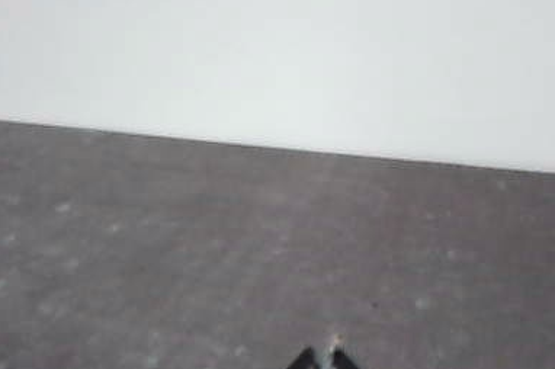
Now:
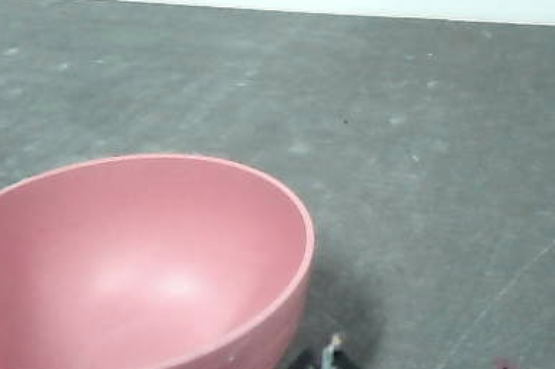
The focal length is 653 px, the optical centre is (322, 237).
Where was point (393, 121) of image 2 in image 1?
[418, 305]
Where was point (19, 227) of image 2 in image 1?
out of view
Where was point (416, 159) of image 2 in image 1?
[441, 356]
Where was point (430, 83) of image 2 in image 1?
[451, 253]
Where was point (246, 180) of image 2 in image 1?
out of view
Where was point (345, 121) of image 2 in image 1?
[374, 304]
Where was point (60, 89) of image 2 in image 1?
[113, 260]
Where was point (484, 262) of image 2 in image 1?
out of view
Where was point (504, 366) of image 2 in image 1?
out of view
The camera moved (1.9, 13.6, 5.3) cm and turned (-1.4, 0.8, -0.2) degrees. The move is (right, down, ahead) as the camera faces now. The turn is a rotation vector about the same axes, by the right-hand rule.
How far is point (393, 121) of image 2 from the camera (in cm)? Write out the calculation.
In image 1: (418, 305)
Lens distortion: small
Corrected for the turn = (418, 305) rotated by (1.4, -0.8, 0.2) degrees = (408, 289)
Parallax in y = 289 - 121 = 168 px
Pixels from centre = 289 - 237 = 52 px
Depth = (focal length * move down - pixels from centre * move ahead) / parallax = (653 * 13.6 - 52 * 5.3) / 168 = (8880.8 - 275.6) / 168 = 8605.2 / 168 = 51.2 cm
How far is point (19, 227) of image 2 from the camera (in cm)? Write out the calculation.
In image 1: out of view, so can't triangulate
Depth by eye: about 29.0 cm
